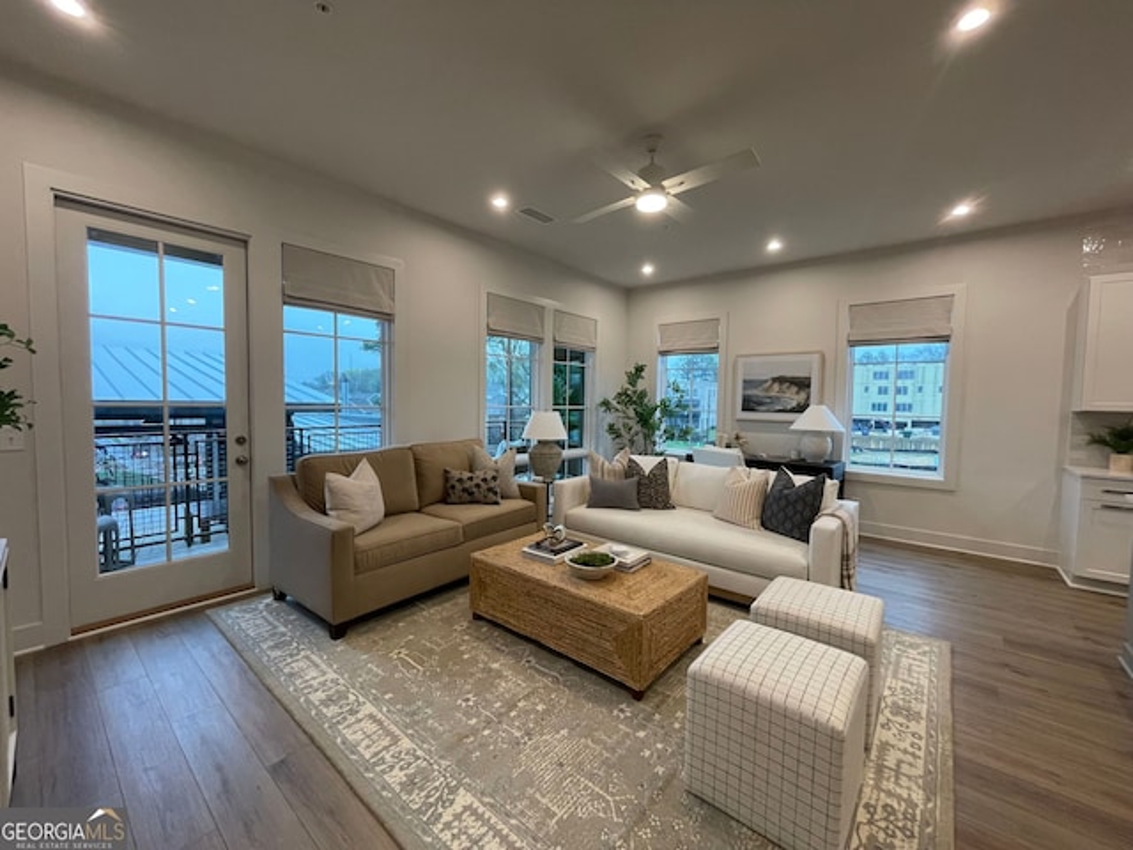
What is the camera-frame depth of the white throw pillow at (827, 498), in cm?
298.0
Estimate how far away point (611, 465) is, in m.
3.859
